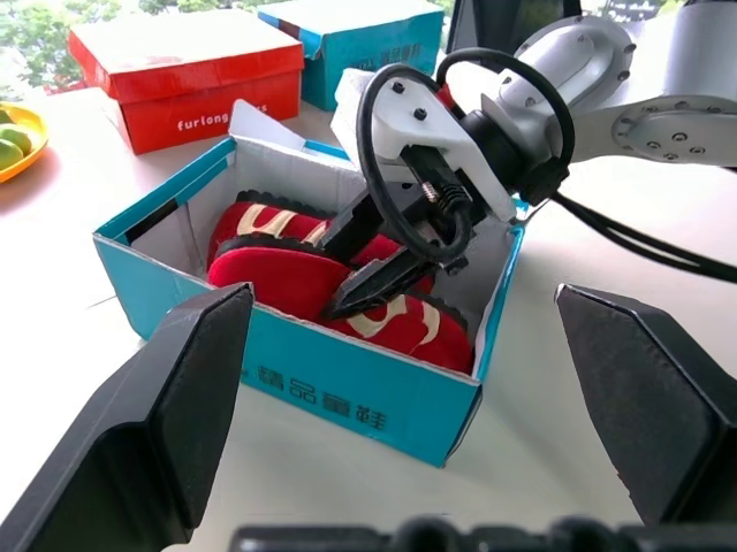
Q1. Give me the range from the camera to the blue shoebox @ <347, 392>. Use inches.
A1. about 9.3 inches

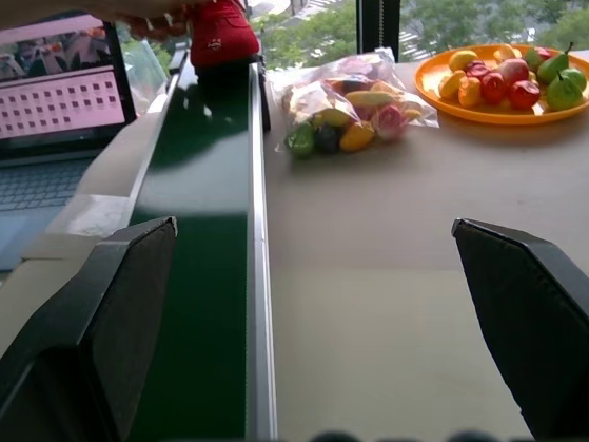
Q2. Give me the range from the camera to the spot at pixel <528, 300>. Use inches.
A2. about 3.0 inches

